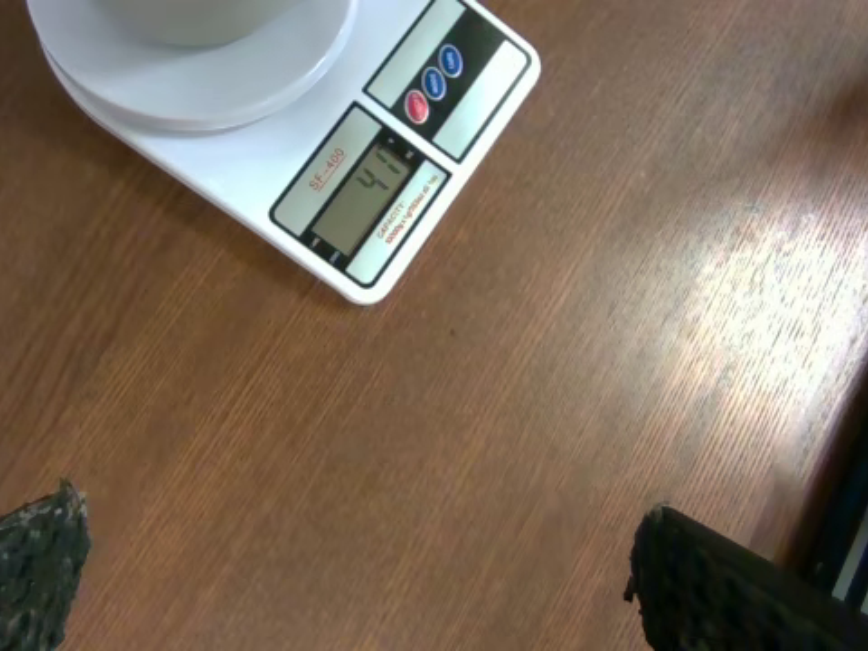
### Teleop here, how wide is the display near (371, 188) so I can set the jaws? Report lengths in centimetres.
roughly 2 centimetres

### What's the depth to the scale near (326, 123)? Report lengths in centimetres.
roughly 26 centimetres

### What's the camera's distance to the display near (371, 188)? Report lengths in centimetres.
roughly 26 centimetres

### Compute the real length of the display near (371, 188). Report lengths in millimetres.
roughly 50 millimetres

